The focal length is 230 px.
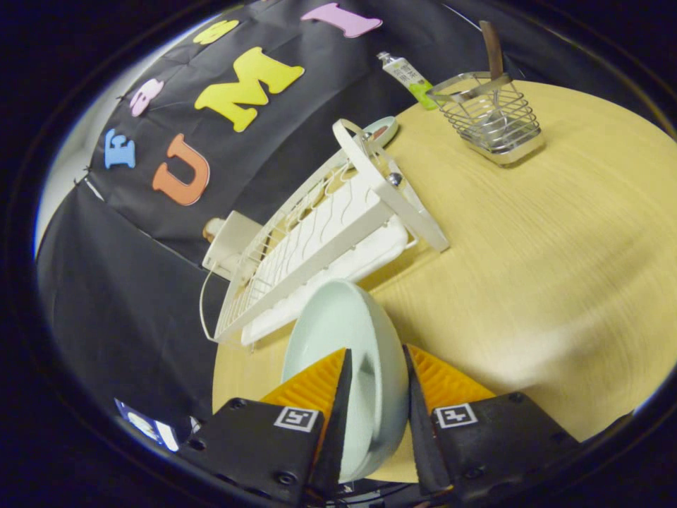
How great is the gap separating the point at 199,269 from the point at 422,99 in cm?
117.8

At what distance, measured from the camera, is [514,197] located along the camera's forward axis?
14.7cm

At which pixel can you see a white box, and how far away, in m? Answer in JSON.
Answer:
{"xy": [230, 240], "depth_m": 0.587}

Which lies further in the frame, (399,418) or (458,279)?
(458,279)

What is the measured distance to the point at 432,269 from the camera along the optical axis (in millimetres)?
179

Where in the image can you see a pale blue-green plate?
[340,331]

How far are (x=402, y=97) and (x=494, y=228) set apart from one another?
704 millimetres

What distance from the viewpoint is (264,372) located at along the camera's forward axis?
327 mm

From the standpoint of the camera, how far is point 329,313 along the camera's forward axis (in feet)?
0.72

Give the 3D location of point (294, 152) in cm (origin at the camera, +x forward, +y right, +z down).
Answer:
(71.4, -16.8, -40.7)

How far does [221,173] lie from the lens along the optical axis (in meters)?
0.75

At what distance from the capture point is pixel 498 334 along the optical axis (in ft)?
0.35

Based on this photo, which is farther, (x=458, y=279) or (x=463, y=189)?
(x=463, y=189)

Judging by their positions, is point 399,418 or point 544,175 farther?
point 544,175

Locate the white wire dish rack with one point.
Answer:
[325, 233]

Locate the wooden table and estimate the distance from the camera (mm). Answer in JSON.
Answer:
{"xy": [551, 268], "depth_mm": 97}

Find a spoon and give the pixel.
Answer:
(493, 53)

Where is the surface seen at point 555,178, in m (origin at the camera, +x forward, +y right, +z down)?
(0.116, 0.183, -0.080)

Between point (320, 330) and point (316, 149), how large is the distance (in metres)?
0.70

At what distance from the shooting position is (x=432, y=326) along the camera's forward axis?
14.8 centimetres

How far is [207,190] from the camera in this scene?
0.80 meters

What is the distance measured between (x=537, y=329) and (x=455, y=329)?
0.194 ft

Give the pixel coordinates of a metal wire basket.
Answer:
(491, 120)
